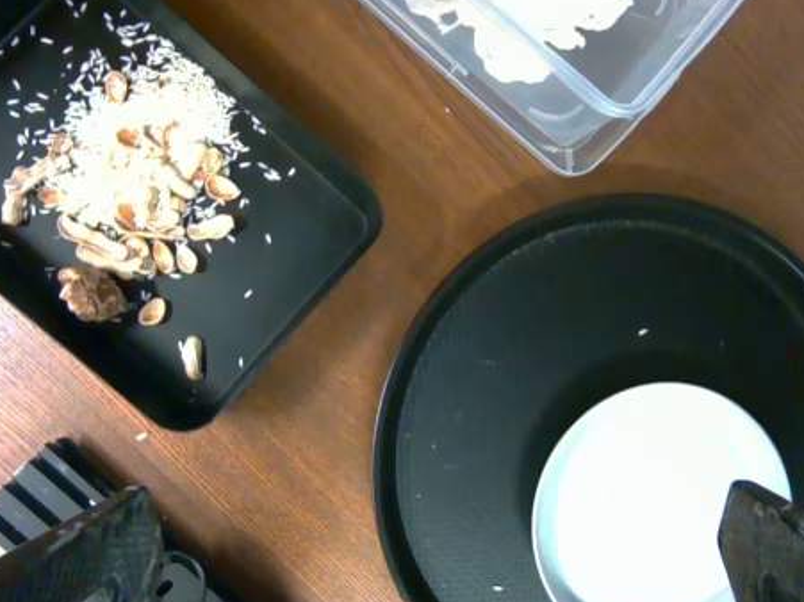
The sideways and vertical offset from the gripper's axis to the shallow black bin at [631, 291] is 0.132 meters to the right and 0.095 meters down.
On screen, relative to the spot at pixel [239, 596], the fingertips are higher.
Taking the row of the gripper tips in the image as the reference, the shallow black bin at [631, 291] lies above it.
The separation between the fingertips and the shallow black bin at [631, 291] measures 0.343 meters.
